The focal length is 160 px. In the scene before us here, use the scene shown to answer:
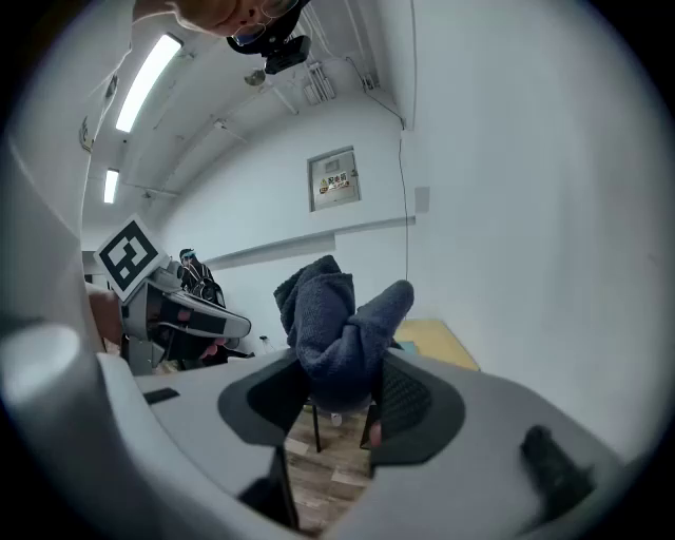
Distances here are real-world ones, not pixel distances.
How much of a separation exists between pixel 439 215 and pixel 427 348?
0.767 meters

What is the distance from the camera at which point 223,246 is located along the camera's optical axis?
5.756 feet

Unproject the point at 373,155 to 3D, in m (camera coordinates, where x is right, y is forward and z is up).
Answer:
(0.292, 1.160, 0.956)

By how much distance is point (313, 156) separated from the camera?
4.381ft

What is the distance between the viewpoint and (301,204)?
4.545 feet

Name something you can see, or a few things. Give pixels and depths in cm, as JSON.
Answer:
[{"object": "bunched dark cloth", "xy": [331, 315], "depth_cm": 9.9}]

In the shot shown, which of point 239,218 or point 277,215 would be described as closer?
point 277,215

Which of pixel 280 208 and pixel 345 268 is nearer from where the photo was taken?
pixel 345 268

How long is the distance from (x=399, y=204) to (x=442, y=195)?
387 millimetres

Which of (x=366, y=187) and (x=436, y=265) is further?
(x=366, y=187)

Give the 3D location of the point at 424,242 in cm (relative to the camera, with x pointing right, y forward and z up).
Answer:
(65.2, 112.3, 20.6)

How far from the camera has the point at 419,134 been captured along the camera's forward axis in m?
0.838

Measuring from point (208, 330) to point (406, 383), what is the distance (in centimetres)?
19.1

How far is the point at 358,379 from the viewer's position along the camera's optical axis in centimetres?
8.0

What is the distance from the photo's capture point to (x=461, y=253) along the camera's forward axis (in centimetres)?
64.0

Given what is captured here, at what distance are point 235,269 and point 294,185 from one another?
133.4cm

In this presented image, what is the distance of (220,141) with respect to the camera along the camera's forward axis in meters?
1.555

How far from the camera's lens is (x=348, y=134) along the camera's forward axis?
122.0 centimetres
